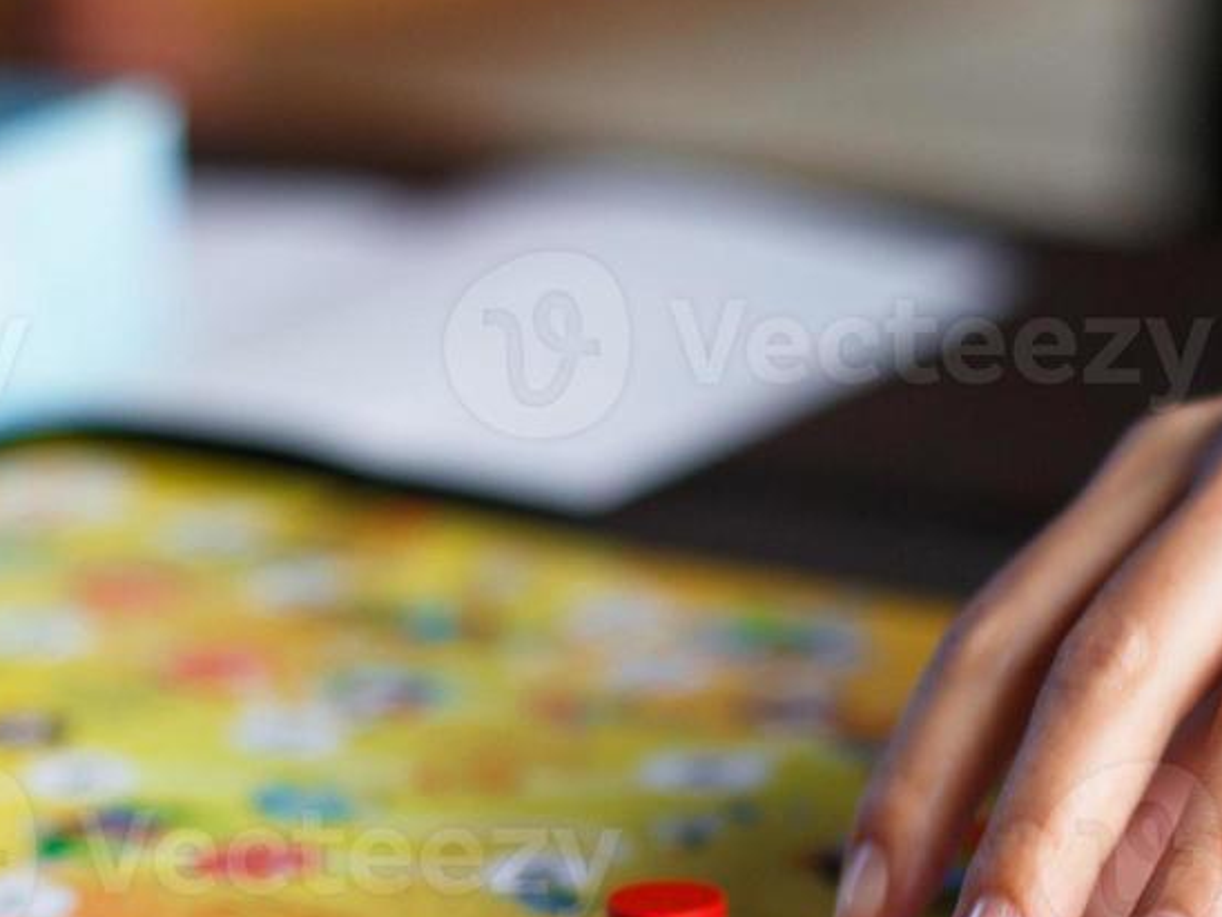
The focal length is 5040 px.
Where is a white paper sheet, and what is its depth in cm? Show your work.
Pixel: (551, 322)
Edges: (190, 342), (1004, 295)
Apparent span = √((1004 - 190)² + (342 - 295)²) = 815 px
Physical span ≈ 16.8 cm
Depth = focal length × physical span / apparent span = 5040 × 16.8 / 815 = 103.9 cm
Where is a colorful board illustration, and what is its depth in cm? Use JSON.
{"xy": [139, 755], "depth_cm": 80.3}
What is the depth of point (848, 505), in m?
0.932
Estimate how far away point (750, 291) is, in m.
1.058
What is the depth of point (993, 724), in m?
0.721
